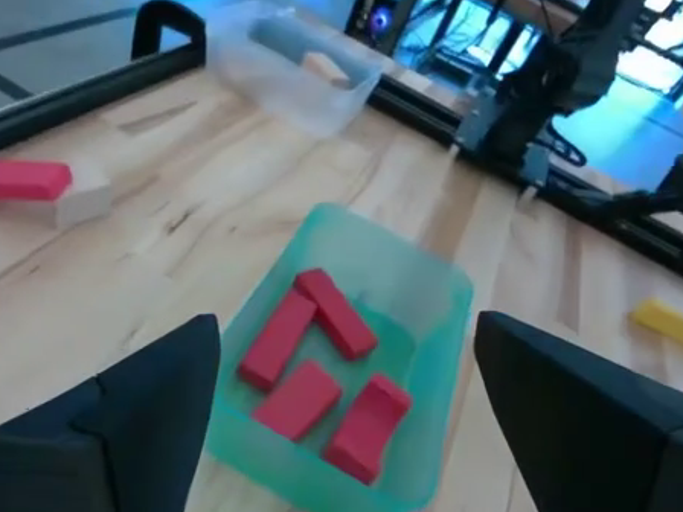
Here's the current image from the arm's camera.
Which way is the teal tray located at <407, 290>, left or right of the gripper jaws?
right
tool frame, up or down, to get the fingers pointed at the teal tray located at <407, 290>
down
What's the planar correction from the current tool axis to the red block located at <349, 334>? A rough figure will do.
2 centimeters right; 12 centimeters down
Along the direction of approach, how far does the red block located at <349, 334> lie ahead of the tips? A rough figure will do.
21 centimeters
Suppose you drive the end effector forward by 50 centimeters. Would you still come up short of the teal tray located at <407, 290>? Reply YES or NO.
NO
